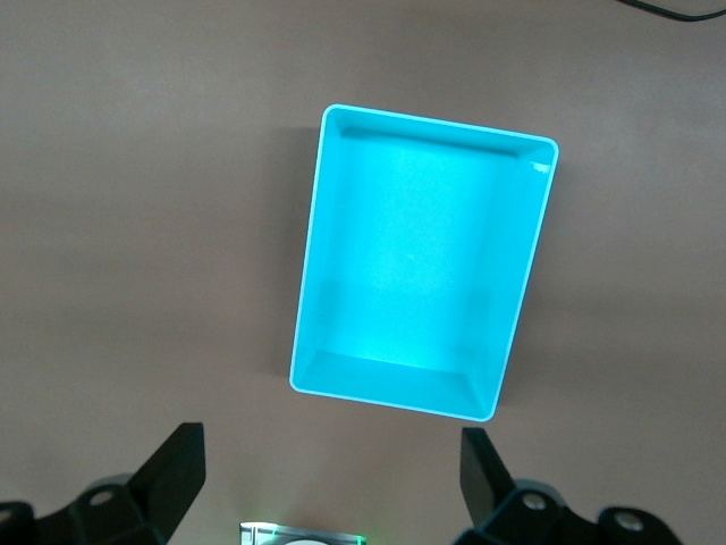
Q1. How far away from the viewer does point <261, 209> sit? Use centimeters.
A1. 57 cm, roughly.

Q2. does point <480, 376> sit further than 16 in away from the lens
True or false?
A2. True

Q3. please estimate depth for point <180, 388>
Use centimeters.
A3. Roughly 63 cm from the viewpoint.

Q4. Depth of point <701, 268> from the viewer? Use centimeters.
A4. About 56 cm from the camera.

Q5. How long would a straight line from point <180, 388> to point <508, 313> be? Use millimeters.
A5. 467 mm

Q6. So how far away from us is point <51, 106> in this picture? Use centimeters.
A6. I'd estimate 55 cm.

